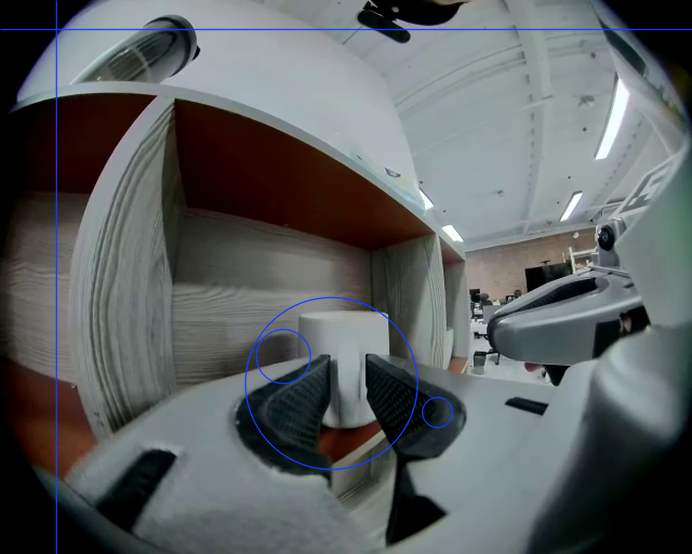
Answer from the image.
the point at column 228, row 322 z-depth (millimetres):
149
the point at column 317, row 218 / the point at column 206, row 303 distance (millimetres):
157
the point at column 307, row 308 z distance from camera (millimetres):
218
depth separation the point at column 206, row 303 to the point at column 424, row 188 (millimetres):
2168
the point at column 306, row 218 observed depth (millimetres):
191
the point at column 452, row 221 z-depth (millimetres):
3232
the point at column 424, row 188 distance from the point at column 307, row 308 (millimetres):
2862
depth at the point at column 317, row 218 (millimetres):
194
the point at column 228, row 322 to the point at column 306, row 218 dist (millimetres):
148
